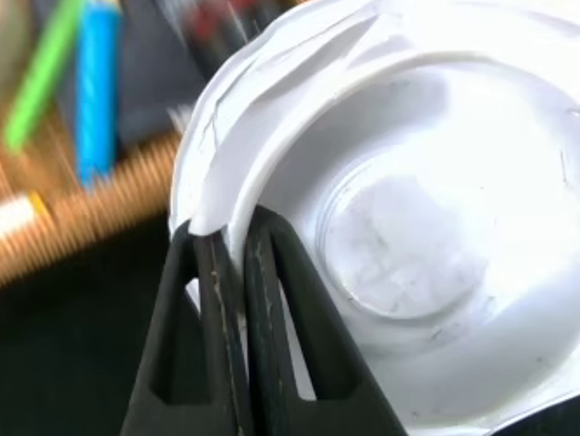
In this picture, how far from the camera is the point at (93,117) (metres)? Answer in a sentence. Relative to the camera, the point at (93,117) sits at a depth of 0.229 metres.
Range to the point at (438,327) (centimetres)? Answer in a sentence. Looking through the camera, the point at (438,327) is about 14.4 centimetres away.
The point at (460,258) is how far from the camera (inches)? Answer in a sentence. The estimated depth of the point at (460,258) from the camera is 5.6 inches.
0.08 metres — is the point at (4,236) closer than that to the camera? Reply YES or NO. NO
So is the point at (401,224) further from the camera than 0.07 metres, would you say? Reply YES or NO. YES
